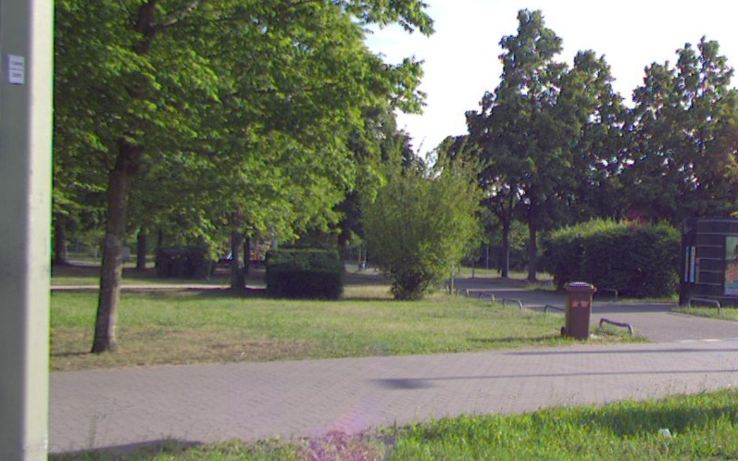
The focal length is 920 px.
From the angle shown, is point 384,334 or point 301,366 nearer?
point 301,366

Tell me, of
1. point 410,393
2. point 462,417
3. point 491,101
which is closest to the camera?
point 462,417

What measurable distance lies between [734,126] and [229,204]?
41015 mm

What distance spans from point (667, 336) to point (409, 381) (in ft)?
24.2

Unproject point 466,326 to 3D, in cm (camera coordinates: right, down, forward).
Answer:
(178, 167, 1650)

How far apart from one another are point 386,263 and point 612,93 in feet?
97.7

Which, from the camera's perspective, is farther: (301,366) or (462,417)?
(301,366)

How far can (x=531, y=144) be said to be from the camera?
44.4m

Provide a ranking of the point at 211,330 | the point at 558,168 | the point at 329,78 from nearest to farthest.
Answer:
the point at 329,78, the point at 211,330, the point at 558,168

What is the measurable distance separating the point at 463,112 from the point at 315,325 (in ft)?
111

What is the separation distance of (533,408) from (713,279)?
20515 millimetres

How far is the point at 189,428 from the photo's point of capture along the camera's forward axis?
6.96m

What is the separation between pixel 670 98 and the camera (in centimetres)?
4977

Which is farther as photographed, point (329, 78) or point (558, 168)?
point (558, 168)

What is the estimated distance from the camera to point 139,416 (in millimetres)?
7556

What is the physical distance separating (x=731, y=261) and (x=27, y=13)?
24235 millimetres

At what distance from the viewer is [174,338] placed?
1350 cm

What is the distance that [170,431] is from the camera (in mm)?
6921

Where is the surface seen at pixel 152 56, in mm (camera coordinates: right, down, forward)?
(-2256, -1766, 10331)

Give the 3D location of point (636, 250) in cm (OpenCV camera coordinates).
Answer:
(932, 64, 3108)

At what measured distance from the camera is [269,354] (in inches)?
457

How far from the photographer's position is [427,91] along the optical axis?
14135 mm

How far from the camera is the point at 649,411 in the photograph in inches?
312
